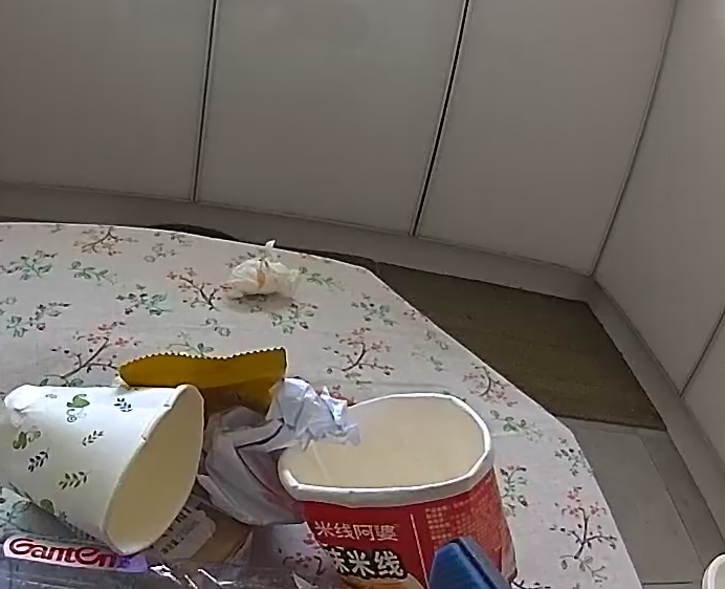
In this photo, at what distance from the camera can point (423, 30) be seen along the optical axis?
101.4cm

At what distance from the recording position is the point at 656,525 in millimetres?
823

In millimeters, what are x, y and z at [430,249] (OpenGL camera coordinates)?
(132, 85, -1240)

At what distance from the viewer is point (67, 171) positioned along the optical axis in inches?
41.29

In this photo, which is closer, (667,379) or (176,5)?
(176,5)

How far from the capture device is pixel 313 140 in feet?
3.565

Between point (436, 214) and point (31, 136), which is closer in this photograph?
point (31, 136)

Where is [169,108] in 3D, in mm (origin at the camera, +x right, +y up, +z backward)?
(-307, 317, -1019)

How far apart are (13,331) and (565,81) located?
100.7 centimetres

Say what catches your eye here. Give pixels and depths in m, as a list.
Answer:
- tissue wad [262,276]: 0.520 m
- yellow wrapper [204,370]: 0.283 m

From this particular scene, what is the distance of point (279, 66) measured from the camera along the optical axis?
1.011m

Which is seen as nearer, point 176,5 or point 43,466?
point 43,466

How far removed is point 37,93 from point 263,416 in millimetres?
923

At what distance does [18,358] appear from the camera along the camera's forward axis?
38.6 centimetres

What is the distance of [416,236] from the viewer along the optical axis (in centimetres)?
121.4

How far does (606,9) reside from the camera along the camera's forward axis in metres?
1.024

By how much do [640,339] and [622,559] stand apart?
804 mm

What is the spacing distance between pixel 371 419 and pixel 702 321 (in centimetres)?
83.9
